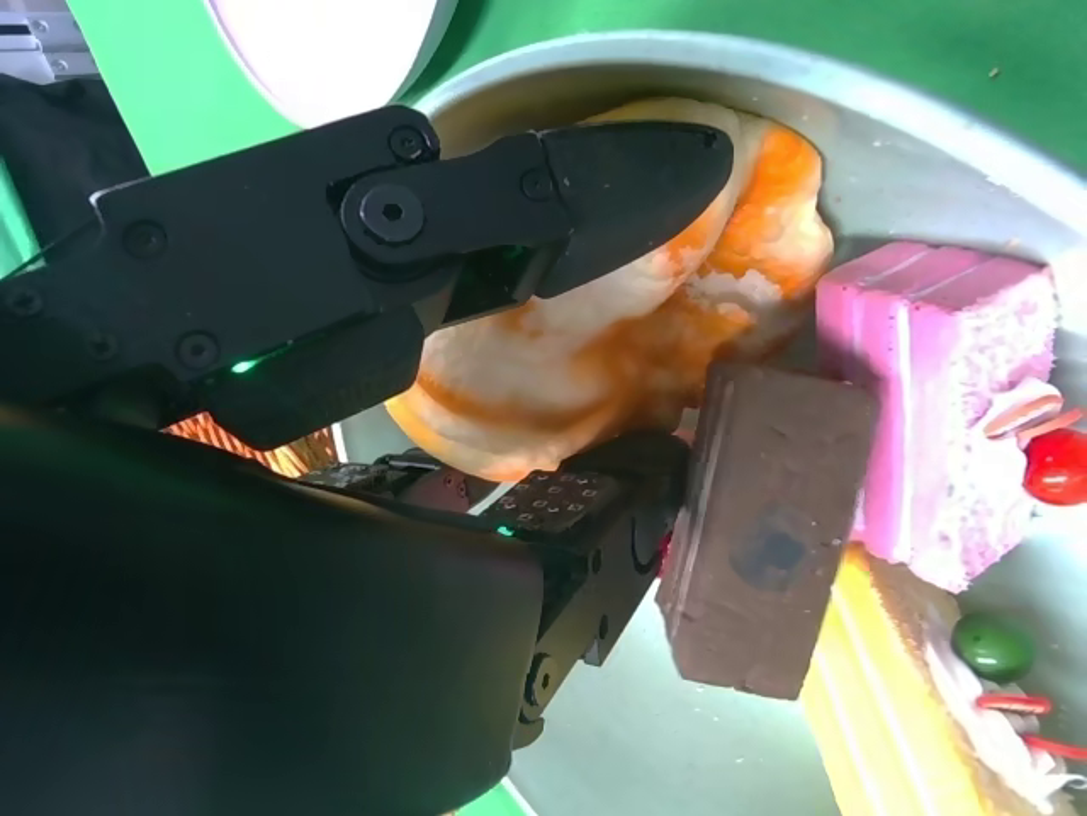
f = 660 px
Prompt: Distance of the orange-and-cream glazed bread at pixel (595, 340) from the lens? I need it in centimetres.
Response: 15.9 centimetres

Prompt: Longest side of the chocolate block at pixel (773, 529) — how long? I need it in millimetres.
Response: 63 millimetres

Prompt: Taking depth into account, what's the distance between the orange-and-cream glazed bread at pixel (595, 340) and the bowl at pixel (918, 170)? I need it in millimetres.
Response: 74 millimetres

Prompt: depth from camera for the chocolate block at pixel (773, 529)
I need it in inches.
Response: 5.2 inches

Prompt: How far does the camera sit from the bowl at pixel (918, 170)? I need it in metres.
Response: 0.120 metres

